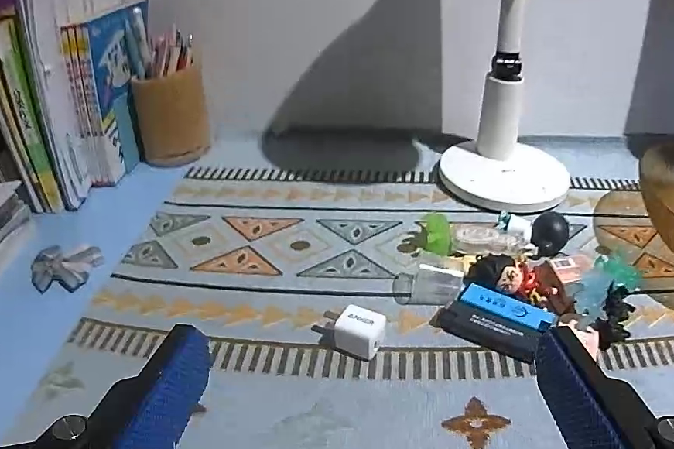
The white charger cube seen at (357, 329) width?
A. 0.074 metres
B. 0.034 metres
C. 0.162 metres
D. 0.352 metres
B. 0.034 metres
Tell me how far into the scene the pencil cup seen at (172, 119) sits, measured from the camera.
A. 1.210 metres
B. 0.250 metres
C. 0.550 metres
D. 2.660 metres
C. 0.550 metres
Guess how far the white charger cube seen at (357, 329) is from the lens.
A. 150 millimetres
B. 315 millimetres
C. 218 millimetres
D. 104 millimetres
B. 315 millimetres
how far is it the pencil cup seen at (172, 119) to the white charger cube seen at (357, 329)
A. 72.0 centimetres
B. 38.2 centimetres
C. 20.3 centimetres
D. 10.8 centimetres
B. 38.2 centimetres
